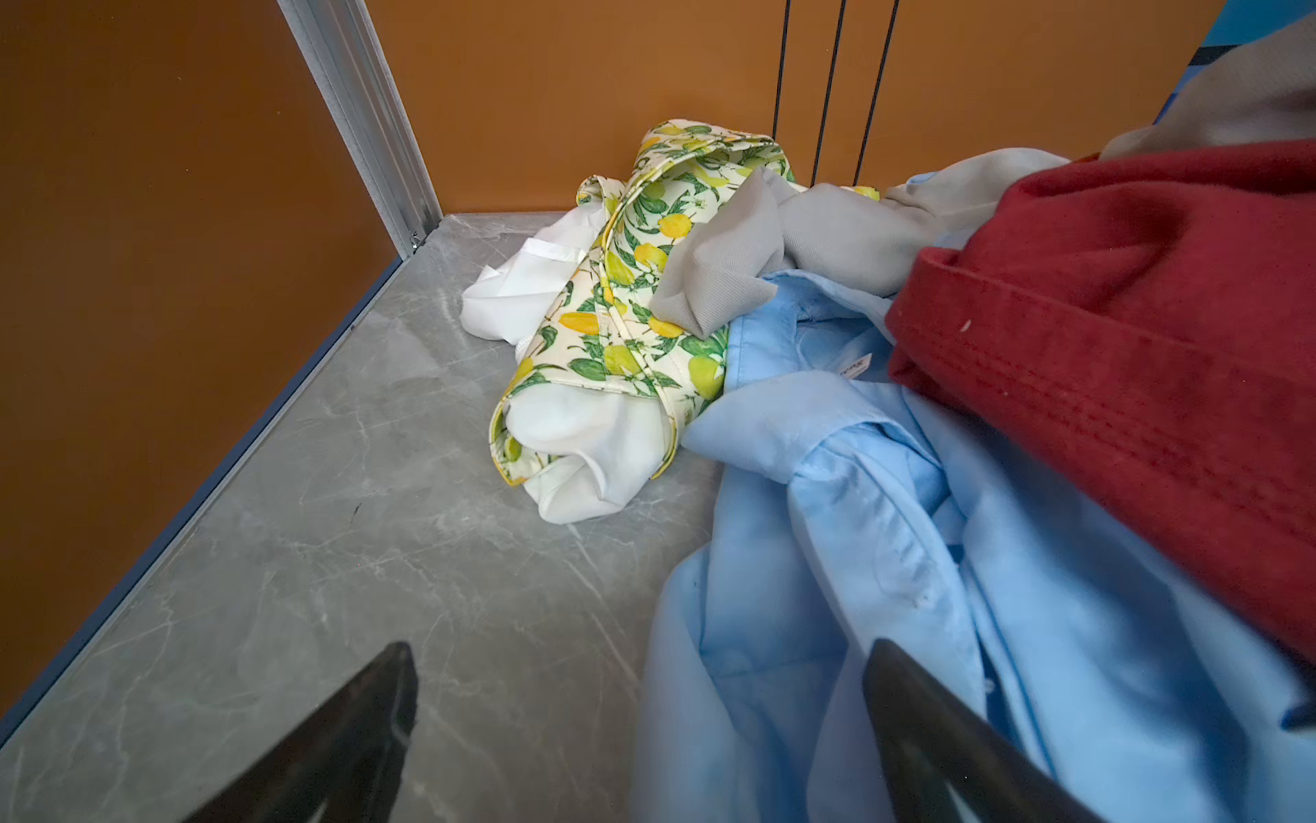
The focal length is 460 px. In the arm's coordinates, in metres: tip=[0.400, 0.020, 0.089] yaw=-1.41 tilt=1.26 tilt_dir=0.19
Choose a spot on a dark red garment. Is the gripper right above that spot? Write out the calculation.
Dark red garment: at (1112, 324)
Spot straight below the gripper: (656, 754)
Error right in the picture: about 0.115 m
Error up in the picture: about 0.056 m
Picture right, in the arm's axes = (cos(yaw), sin(yaw)) = (cos(-1.41), sin(-1.41)) = (0.160, -0.987)
Picture up, in the arm's axes = (-sin(yaw), cos(yaw)) = (0.987, 0.160)
Move = error right * picture right + error up * picture up = 0.115 * (0.160, -0.987) + 0.056 * (0.987, 0.160) = (0.074, -0.105) m
Goal = tip + move = (0.400, 0.020) + (0.074, -0.105) = (0.474, -0.085) m
Length of the move = sqrt(0.074^2 + (-0.105)^2) = 0.128 m
Lined up (within 0.02 m)? 0.128 >= 0.02, so no
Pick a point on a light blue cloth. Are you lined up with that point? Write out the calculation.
Light blue cloth: at (1080, 644)
Spot straight below the gripper: (656, 754)
Error right in the picture: about 0.102 m
Error up in the picture: about 0.007 m
Picture right, in the arm's axes = (cos(yaw), sin(yaw)) = (cos(-1.41), sin(-1.41)) = (0.160, -0.987)
Picture up, in the arm's axes = (-sin(yaw), cos(yaw)) = (0.987, 0.160)
Move = error right * picture right + error up * picture up = 0.102 * (0.160, -0.987) + 0.007 * (0.987, 0.160) = (0.023, -0.100) m
Goal = tip + move = (0.400, 0.020) + (0.023, -0.100) = (0.423, -0.080) m
Length of the move = sqrt(0.023^2 + (-0.100)^2) = 0.103 m
Lined up (within 0.02 m)? 0.103 >= 0.02, so no
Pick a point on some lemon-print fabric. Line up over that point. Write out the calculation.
Lemon-print fabric: at (605, 347)
Spot straight below the gripper: (656, 754)
Error right in the picture: about -0.018 m
Error up in the picture: about 0.149 m
Picture right, in the arm's axes = (cos(yaw), sin(yaw)) = (cos(-1.41), sin(-1.41)) = (0.160, -0.987)
Picture up, in the arm's axes = (-sin(yaw), cos(yaw)) = (0.987, 0.160)
Move = error right * picture right + error up * picture up = -0.018 * (0.160, -0.987) + 0.149 * (0.987, 0.160) = (0.144, 0.042) m
Goal = tip + move = (0.400, 0.020) + (0.144, 0.042) = (0.544, 0.062) m
Length of the move = sqrt(0.144^2 + 0.042^2) = 0.150 m
Lined up to begin with (within 0.02 m)? 0.150 >= 0.02, so no
